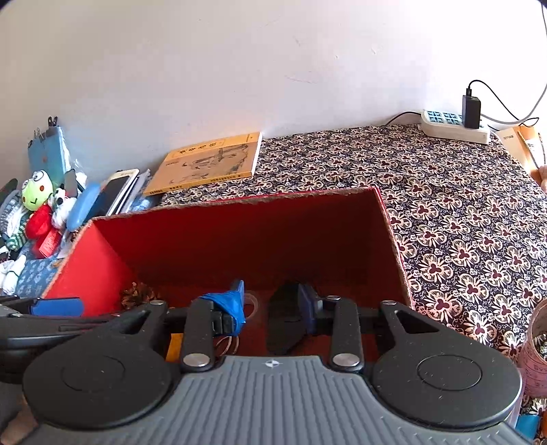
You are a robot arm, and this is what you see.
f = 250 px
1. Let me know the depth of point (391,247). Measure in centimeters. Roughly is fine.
I'd say 13cm.
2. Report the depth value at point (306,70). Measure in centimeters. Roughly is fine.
About 47cm.
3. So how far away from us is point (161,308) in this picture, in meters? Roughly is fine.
Point (161,308) sits about 0.08m away.
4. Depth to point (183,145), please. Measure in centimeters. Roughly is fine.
That's 60cm.
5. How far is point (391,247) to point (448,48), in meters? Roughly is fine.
It comes to 0.57m.
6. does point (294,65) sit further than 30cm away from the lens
Yes.
